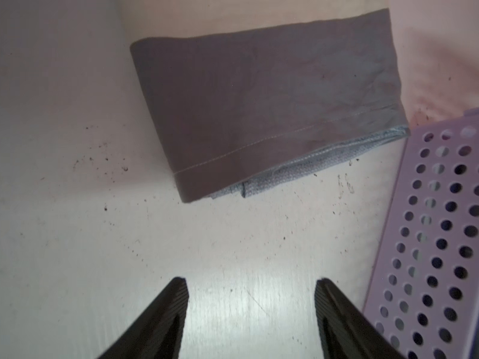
To land the fingertips on the grey cloth at 268,103, translate the gripper 0.01m right, 0.07m up and 0.09m forward.
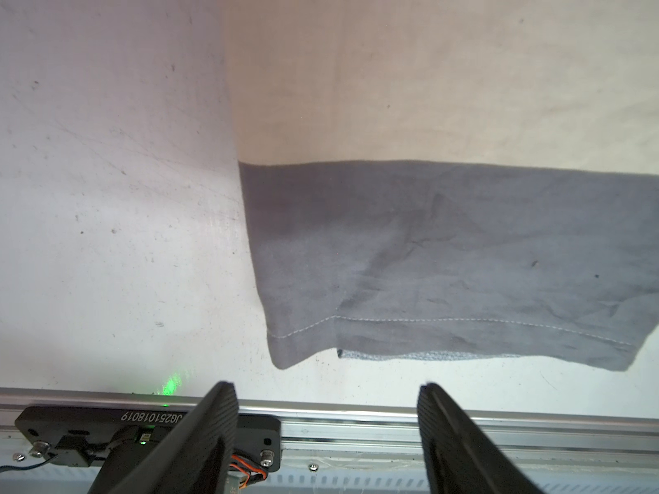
To land the fingertips on the grey cloth at 411,258, translate the gripper 0.04m right, 0.02m up and 0.05m forward.
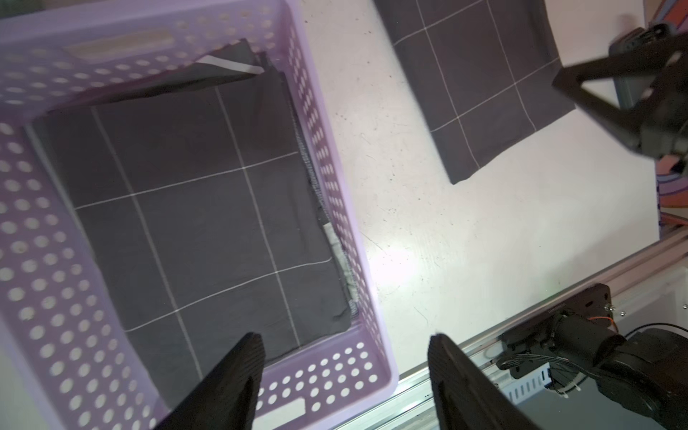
To land the fingertips on the basket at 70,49, translate the gripper 0.18m left, 0.11m up and 0.13m forward.
